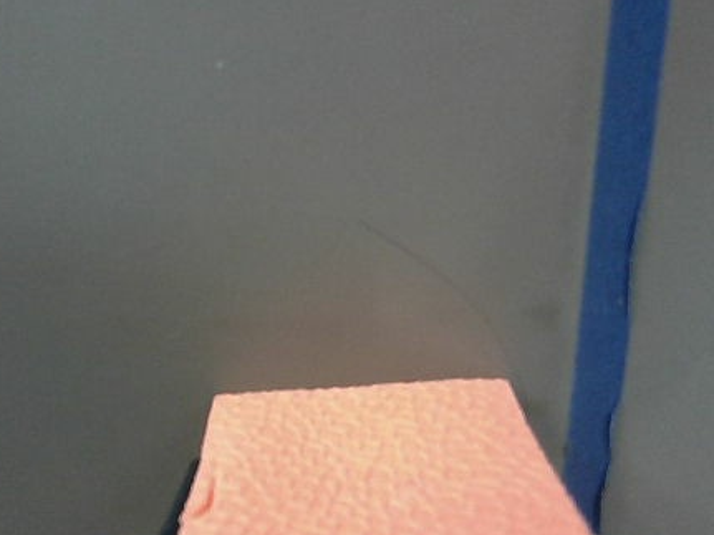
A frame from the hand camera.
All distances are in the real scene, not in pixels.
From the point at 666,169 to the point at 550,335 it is 1.5 inches.
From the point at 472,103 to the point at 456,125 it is 0.2 inches.
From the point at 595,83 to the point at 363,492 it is 3.3 inches.
